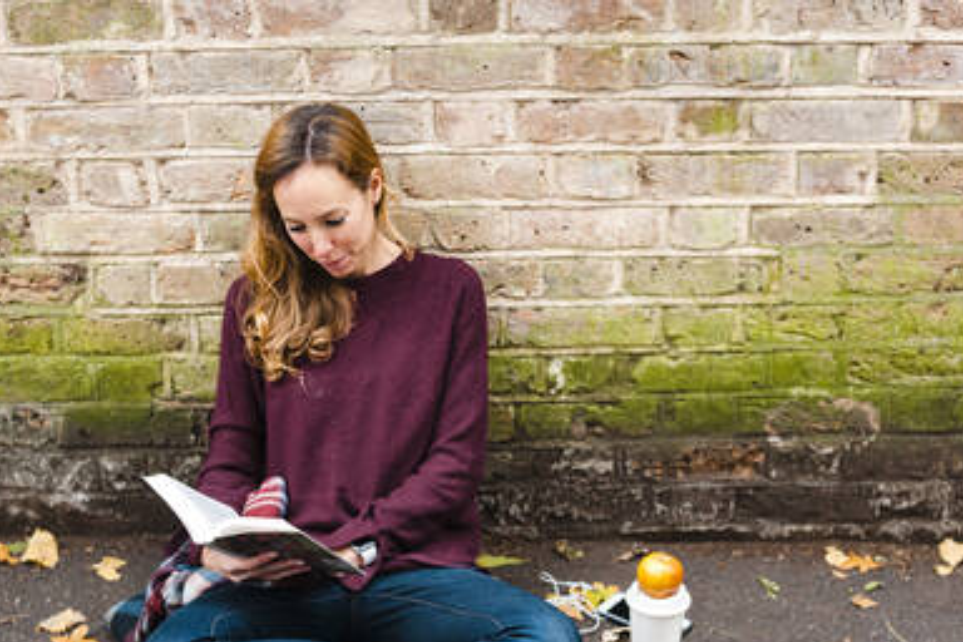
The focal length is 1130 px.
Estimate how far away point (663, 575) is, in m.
2.875
